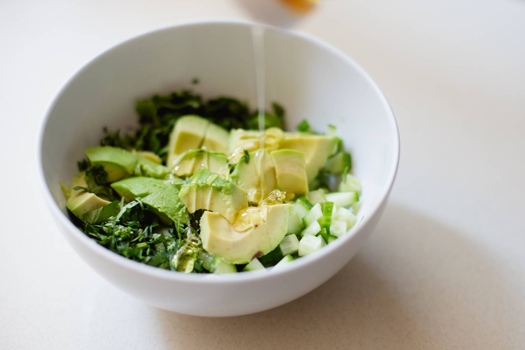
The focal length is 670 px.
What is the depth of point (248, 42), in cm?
44.1
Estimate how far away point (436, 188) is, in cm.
43.3
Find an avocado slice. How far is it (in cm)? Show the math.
Location: (245, 232)
Edges: (202, 243), (287, 222)
Size in the image = √((287 − 202)² + (243 − 222)²) = 88 px
Real size ≈ 4.6 cm
Distance from the camera = focal length × real size ÷ size in the image = 670 × 4.6 ÷ 88 = 35.0 cm
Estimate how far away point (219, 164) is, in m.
0.400
